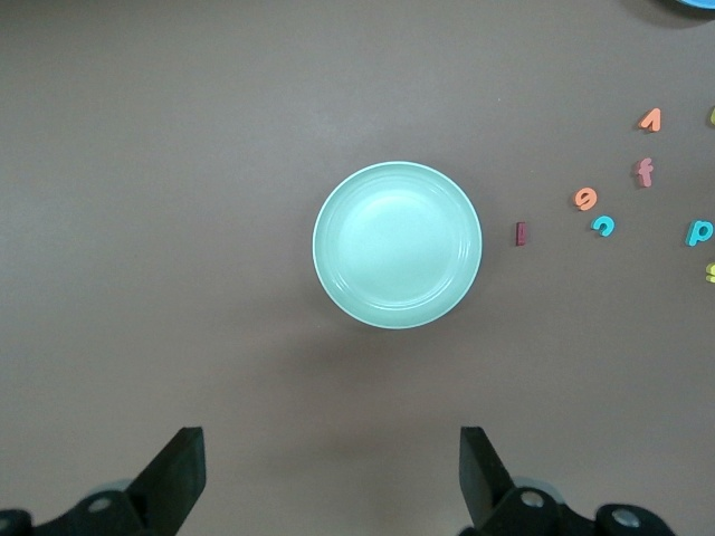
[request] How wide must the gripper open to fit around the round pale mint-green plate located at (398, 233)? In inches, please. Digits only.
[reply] 7.7
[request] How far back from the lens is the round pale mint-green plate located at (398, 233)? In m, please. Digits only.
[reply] 0.522
